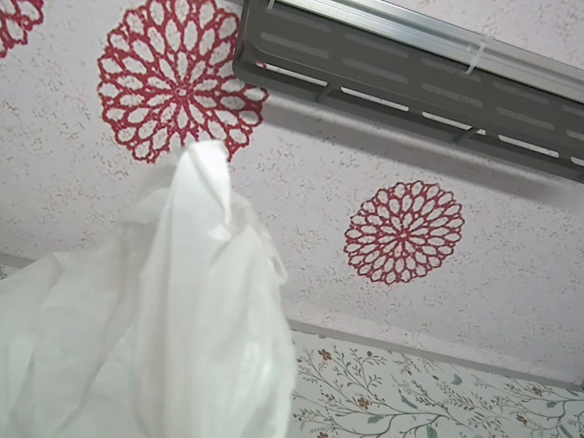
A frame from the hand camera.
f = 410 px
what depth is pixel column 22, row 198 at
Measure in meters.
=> 0.502m
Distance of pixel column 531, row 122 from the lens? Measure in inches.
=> 19.6in
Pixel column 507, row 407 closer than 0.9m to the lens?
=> yes
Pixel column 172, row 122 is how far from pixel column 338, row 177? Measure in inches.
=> 9.3in
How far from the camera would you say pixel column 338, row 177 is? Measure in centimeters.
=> 57.6cm
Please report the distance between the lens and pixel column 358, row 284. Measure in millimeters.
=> 677mm
